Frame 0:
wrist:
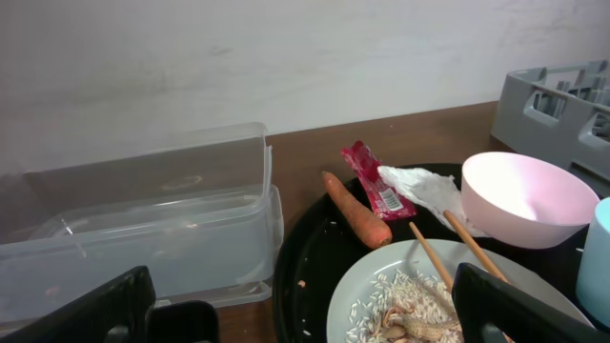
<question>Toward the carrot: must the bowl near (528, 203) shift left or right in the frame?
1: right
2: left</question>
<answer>2</answer>
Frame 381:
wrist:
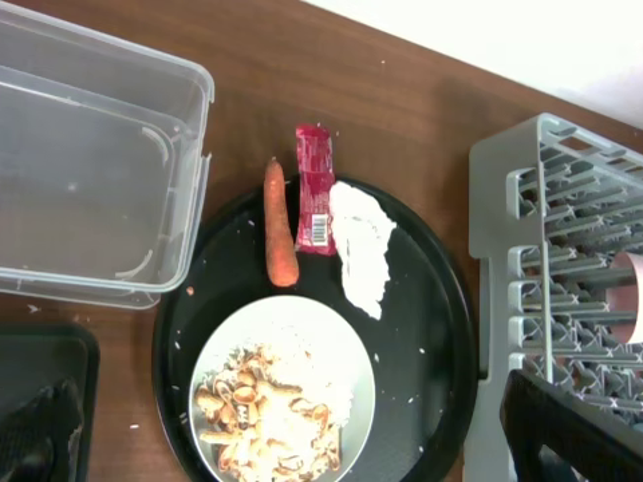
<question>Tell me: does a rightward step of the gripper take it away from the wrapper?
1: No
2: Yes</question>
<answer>1</answer>
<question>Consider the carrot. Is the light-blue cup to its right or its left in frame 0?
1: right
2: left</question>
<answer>1</answer>
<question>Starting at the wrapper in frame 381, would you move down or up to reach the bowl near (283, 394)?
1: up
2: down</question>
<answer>2</answer>
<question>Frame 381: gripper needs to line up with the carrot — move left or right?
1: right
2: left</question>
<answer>2</answer>
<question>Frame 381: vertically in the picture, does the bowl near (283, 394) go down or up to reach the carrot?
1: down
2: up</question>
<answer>2</answer>
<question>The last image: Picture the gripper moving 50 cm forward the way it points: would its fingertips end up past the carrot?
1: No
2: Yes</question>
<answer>2</answer>
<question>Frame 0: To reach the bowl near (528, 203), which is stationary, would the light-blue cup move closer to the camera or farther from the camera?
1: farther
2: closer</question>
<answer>1</answer>
